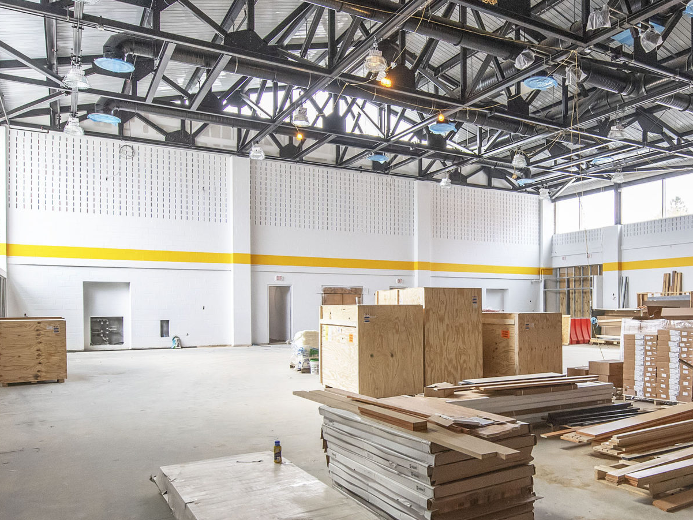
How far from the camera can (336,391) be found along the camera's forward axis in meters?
4.72

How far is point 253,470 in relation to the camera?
4207mm

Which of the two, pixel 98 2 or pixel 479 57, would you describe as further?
pixel 479 57

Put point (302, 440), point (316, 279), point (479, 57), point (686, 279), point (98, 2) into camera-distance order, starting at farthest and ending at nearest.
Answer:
point (316, 279) → point (686, 279) → point (479, 57) → point (98, 2) → point (302, 440)

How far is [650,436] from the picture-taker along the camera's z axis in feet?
15.2

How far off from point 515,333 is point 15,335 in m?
8.85

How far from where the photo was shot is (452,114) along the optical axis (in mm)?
14462

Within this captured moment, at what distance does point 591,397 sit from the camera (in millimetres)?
6277

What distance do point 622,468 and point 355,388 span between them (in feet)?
11.5

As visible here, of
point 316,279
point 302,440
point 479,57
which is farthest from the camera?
point 316,279

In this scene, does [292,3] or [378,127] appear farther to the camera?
[378,127]

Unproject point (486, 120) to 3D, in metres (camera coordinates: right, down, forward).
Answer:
(3.80, -3.62, 15.01)

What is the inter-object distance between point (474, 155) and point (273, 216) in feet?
23.8

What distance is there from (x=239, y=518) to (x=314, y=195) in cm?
1882

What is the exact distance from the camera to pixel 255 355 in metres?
16.5

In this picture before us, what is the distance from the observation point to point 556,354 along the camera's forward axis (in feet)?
24.4

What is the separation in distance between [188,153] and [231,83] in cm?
306

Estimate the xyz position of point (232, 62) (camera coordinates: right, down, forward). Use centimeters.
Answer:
(-206, -397, 1314)

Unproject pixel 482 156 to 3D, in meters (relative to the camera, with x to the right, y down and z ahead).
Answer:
(4.61, -3.34, 18.60)

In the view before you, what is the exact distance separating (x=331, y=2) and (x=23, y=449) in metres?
7.38

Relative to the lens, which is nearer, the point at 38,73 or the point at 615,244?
the point at 38,73

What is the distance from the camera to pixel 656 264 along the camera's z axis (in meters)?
19.1

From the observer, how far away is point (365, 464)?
387 centimetres
